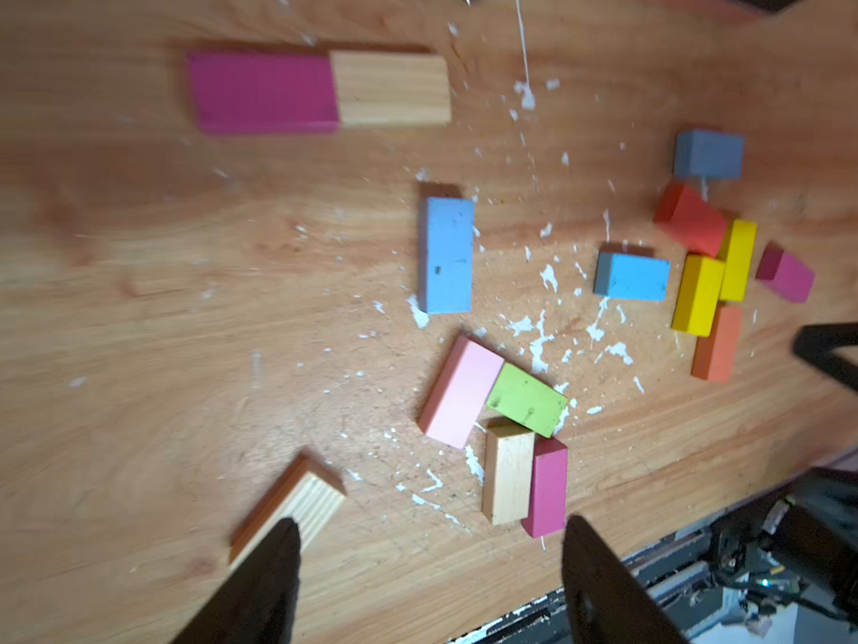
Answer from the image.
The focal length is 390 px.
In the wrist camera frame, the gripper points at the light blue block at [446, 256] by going up.
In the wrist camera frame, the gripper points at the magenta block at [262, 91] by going up.
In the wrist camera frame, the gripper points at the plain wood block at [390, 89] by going up.
